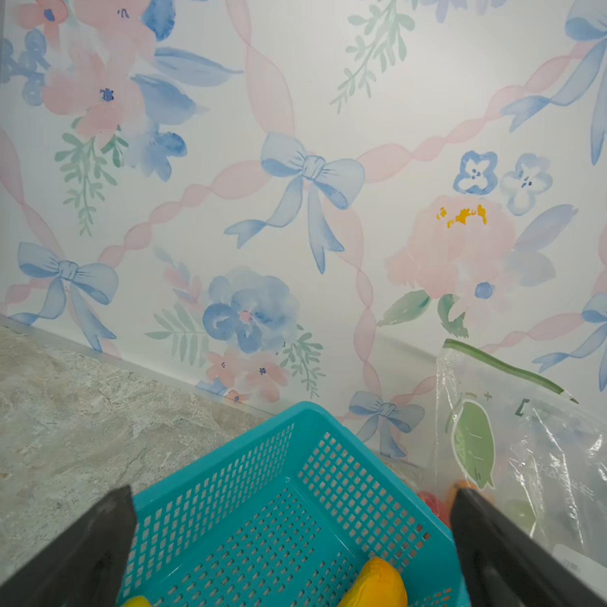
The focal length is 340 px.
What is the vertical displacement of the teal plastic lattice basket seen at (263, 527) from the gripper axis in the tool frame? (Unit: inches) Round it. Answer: 13 inches down.
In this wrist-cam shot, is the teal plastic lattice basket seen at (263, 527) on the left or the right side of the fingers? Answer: Left.
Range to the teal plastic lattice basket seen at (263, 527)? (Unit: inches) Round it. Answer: 16 inches.
